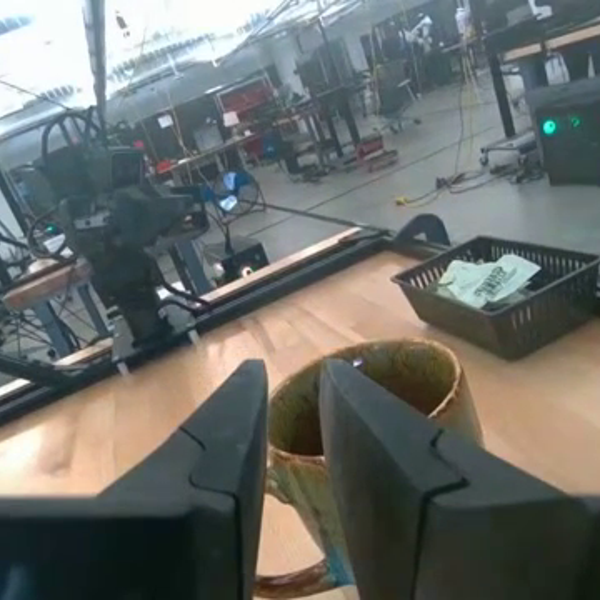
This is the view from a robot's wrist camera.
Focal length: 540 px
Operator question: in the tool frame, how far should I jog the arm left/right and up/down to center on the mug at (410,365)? right 76 mm, then down 80 mm
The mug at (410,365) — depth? 287 mm
